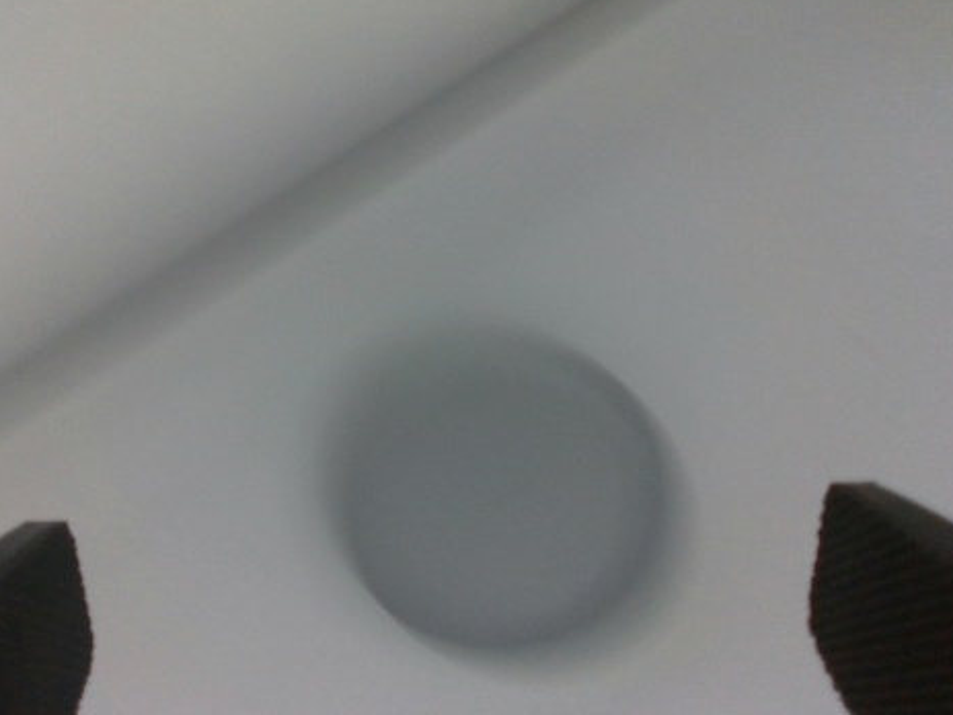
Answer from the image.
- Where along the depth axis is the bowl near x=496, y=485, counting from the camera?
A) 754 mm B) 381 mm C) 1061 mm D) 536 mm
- D) 536 mm
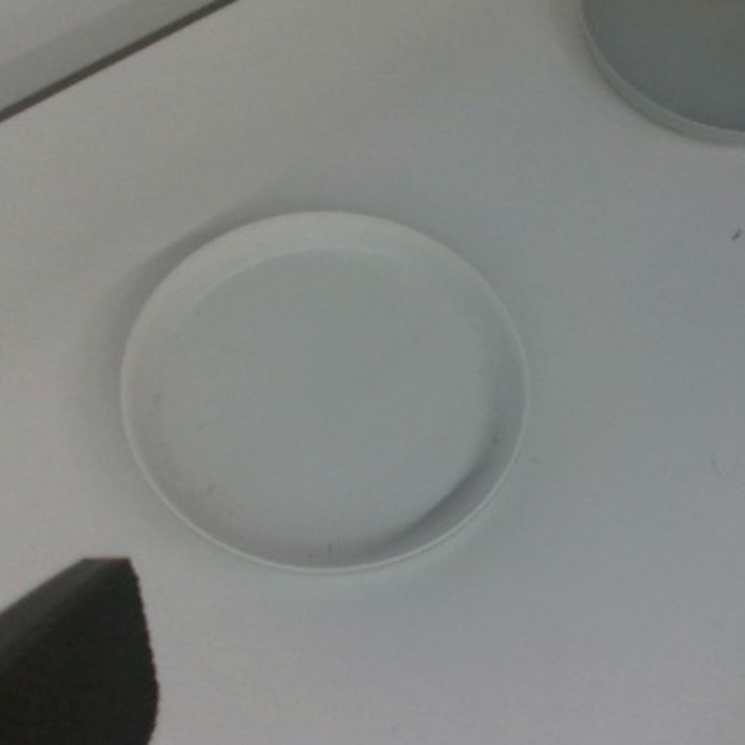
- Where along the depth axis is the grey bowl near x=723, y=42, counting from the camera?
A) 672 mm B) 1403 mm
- A) 672 mm
